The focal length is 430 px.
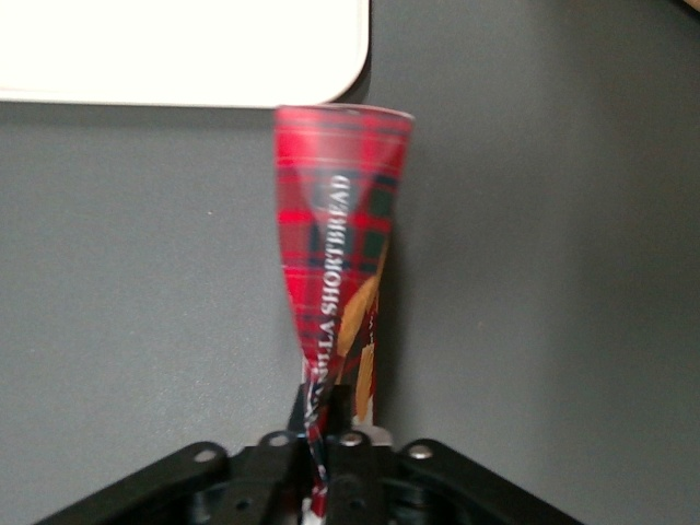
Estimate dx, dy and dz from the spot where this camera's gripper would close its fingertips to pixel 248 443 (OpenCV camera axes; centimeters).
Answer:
(-4.4, 4.2, 6.3)

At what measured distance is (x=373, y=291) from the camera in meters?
0.127

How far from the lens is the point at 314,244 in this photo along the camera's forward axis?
0.395 feet

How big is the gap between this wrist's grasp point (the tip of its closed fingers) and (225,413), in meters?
0.088

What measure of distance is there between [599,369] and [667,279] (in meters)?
0.063

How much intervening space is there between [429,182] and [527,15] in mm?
104

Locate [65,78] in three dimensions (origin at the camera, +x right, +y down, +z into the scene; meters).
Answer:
(-0.145, -0.096, 0.213)

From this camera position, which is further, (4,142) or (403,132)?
(4,142)

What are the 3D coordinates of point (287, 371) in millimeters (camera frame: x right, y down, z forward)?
(-35, 55, 227)

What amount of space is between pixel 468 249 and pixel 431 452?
0.142 metres

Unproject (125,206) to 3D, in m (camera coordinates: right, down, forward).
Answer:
(-0.119, -0.032, 0.220)

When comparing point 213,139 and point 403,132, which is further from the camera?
point 213,139

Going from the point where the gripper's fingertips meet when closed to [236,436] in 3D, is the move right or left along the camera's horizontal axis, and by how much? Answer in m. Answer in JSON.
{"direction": "left", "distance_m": 0.050}

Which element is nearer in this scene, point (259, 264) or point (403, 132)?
point (403, 132)

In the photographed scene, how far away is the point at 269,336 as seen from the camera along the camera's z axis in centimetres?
22.6

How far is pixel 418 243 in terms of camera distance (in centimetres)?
22.8

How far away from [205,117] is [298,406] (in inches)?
6.30

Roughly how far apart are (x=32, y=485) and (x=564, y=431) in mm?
288

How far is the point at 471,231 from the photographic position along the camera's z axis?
230mm

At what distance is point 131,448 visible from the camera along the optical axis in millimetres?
224

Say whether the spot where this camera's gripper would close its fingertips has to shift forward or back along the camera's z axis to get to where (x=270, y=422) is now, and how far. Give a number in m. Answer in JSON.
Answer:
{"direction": "forward", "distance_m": 0.064}

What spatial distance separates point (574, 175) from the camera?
231mm

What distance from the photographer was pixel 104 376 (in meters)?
0.222

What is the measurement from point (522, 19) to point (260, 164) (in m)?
0.161

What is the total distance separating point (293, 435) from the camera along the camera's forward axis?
12.0 cm
